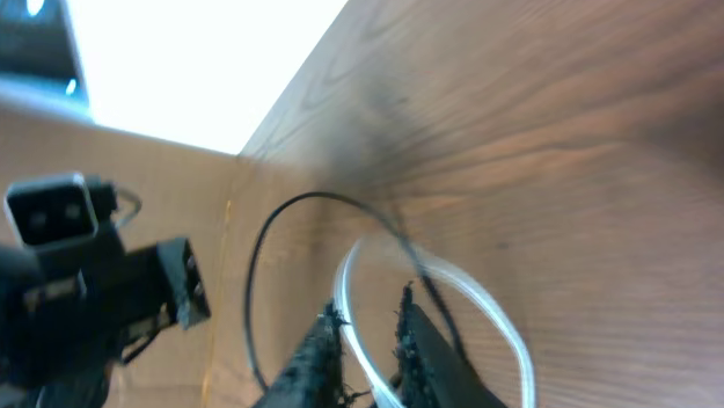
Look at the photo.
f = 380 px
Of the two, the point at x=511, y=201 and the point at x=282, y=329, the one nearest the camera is the point at x=511, y=201.
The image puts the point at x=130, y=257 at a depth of 266 mm.
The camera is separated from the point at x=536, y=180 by 216 mm.
